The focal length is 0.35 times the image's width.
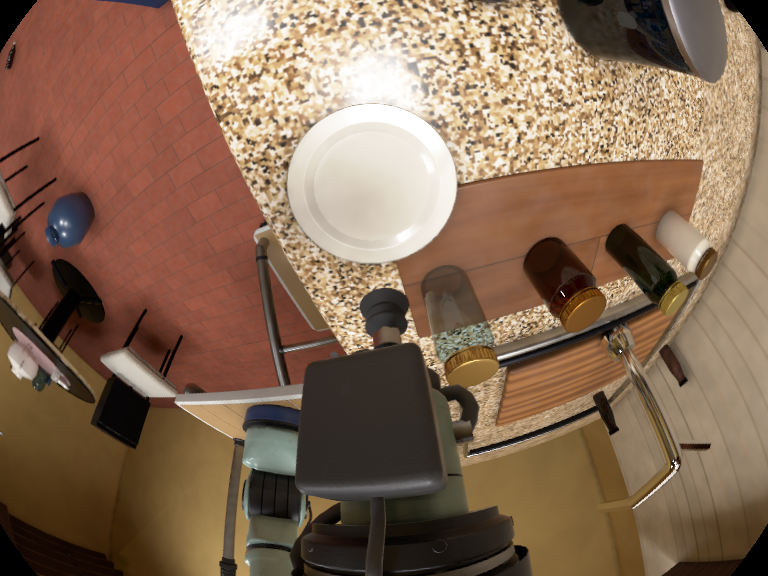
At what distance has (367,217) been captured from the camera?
0.848 ft

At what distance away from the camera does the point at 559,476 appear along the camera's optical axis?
1419 millimetres

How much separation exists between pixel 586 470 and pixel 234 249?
9.524 feet

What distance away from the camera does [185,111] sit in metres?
0.809

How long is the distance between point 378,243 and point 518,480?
221.8cm

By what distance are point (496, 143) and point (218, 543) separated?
3406 mm

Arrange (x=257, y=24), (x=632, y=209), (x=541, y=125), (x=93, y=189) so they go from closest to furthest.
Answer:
(x=257, y=24) → (x=541, y=125) → (x=632, y=209) → (x=93, y=189)

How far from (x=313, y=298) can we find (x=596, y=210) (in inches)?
15.25

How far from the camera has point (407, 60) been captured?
0.170m

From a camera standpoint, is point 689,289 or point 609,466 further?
point 609,466

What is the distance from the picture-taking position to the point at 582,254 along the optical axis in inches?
12.22

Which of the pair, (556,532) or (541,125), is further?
(556,532)

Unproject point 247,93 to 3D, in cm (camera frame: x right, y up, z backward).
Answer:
(-12.0, 17.0, -17.4)

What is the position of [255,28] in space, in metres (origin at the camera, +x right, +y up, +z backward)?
(-0.108, 0.217, -0.134)

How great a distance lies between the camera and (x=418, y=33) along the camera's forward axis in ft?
0.501

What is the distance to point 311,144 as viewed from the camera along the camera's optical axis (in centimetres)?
20.7

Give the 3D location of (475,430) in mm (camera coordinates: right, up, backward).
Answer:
(299, -465, -769)

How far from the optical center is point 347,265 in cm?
30.8

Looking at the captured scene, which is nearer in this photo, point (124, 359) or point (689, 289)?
point (689, 289)

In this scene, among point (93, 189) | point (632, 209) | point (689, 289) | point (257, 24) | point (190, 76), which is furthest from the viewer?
point (93, 189)

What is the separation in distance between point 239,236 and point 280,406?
1.102 meters

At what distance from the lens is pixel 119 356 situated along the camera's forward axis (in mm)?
1176

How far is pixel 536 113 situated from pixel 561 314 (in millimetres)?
207
